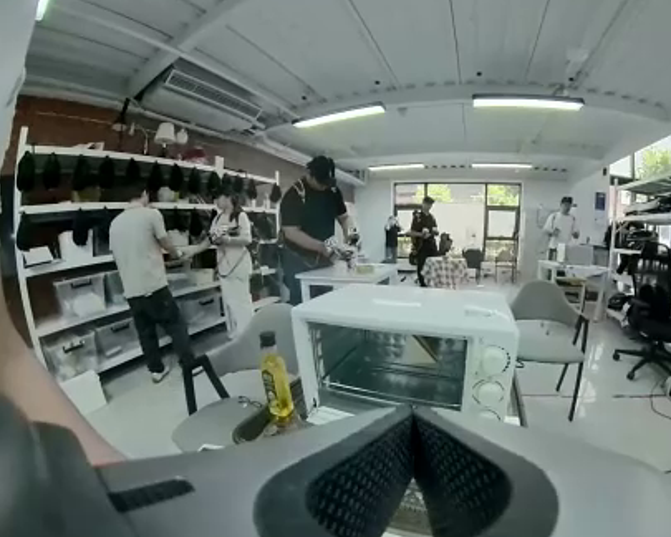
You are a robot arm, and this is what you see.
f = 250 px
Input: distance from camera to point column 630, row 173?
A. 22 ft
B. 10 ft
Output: B. 10 ft
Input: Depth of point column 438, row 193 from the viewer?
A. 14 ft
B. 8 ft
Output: A. 14 ft
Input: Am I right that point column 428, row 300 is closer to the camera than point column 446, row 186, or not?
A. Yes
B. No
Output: A. Yes
